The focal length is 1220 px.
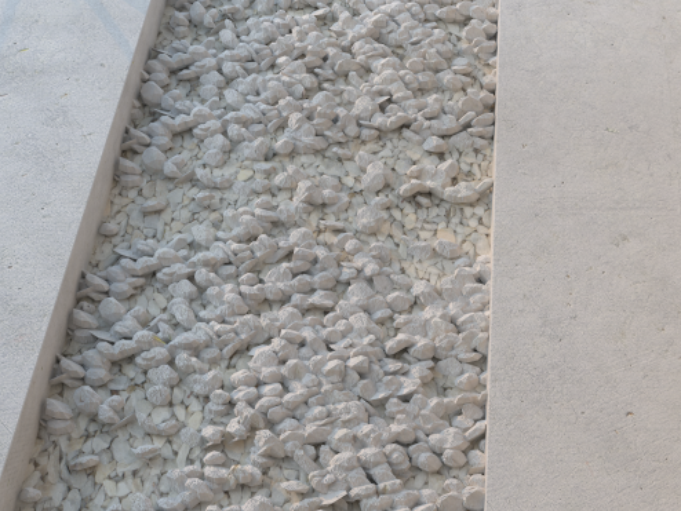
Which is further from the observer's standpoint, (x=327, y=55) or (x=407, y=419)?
(x=327, y=55)

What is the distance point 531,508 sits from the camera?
82.7 inches

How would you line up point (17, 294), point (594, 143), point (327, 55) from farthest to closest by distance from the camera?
point (327, 55) > point (594, 143) > point (17, 294)

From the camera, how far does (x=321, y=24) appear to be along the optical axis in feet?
10.2

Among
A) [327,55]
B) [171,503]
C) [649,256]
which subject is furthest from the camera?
[327,55]

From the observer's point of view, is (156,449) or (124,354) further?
(124,354)

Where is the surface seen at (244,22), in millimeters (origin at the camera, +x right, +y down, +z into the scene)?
(-236, -573, 3092)

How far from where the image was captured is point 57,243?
2427 millimetres

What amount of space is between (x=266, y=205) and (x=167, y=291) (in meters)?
0.30

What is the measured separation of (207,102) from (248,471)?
3.33ft

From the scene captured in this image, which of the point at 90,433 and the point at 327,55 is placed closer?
the point at 90,433

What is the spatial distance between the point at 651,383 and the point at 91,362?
1068mm

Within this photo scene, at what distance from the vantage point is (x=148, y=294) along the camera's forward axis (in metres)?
2.49

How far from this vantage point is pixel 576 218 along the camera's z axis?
8.48ft

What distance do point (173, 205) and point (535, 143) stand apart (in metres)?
0.81

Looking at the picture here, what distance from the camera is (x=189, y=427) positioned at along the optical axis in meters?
2.25

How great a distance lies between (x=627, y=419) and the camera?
7.33 ft

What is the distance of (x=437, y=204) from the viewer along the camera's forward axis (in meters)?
2.68

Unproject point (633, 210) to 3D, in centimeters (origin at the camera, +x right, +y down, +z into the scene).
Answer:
(63, -10, 260)

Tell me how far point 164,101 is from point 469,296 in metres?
0.87

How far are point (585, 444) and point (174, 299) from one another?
33.8 inches

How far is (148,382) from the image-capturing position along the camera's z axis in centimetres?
234

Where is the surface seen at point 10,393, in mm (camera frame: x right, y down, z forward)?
(-589, 247, 2178)
